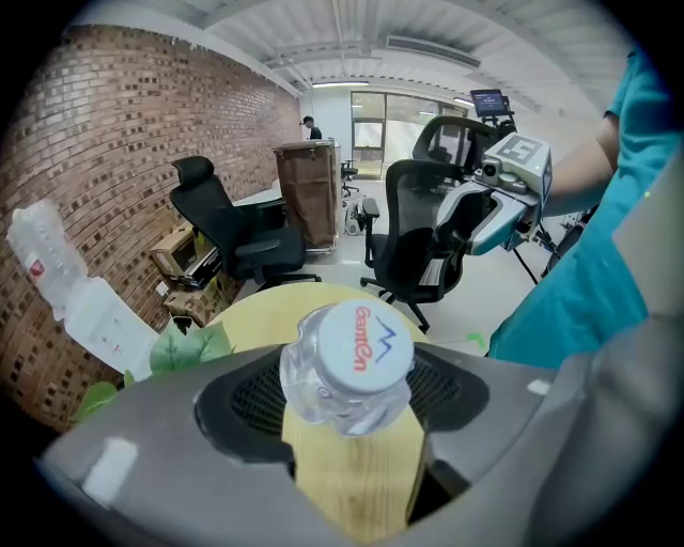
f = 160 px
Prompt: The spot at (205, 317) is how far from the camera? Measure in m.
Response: around 1.01 metres

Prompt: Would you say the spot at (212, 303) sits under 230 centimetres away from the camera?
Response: yep

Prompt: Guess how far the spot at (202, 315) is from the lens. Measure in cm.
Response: around 98 centimetres

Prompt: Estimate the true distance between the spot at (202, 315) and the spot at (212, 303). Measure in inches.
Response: around 5 inches

